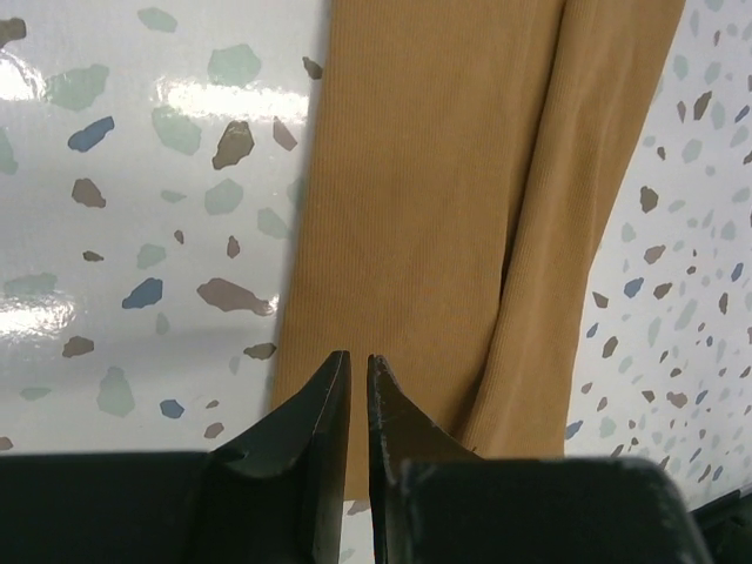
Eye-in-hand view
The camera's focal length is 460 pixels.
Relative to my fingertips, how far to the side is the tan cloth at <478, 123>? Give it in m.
About 0.053 m right.
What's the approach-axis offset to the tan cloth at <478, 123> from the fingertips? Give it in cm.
Around 11.6 cm to go.
